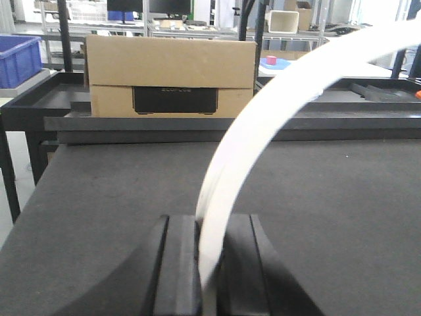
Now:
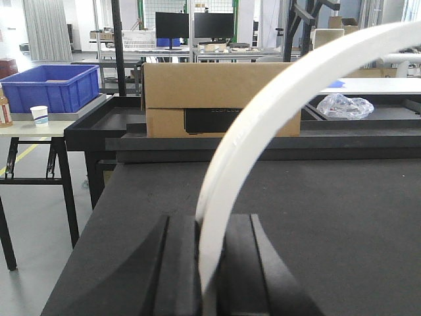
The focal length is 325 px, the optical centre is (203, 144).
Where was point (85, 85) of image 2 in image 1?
[25, 58]
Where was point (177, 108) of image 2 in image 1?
[125, 86]
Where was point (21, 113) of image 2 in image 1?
out of view
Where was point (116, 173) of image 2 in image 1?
[58, 155]
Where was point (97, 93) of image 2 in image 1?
[40, 68]
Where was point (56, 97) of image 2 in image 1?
out of view
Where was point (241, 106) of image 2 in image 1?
[194, 86]
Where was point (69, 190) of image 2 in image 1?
[9, 174]
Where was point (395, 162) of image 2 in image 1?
[339, 143]
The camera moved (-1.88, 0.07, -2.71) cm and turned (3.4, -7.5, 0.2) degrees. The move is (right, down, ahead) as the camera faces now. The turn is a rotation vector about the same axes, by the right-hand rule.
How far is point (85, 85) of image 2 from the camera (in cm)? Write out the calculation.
In image 1: (25, 58)
Lens distortion: small
Without the rotation = (25, 58) rotated by (-3.4, 7.5, -0.2) degrees = (79, 83)
Parallax in x = 79 - 85 = -6 px, too small to triangulate
Estimated depth ≈ 160.8 cm
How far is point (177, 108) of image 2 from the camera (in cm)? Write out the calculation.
In image 1: (125, 86)
Lens distortion: small
Without the rotation = (125, 86) rotated by (-3.4, 7.5, -0.2) degrees = (169, 107)
Parallax in x = 169 - 177 = -8 px, too small to triangulate
Estimated depth ≈ 92.7 cm
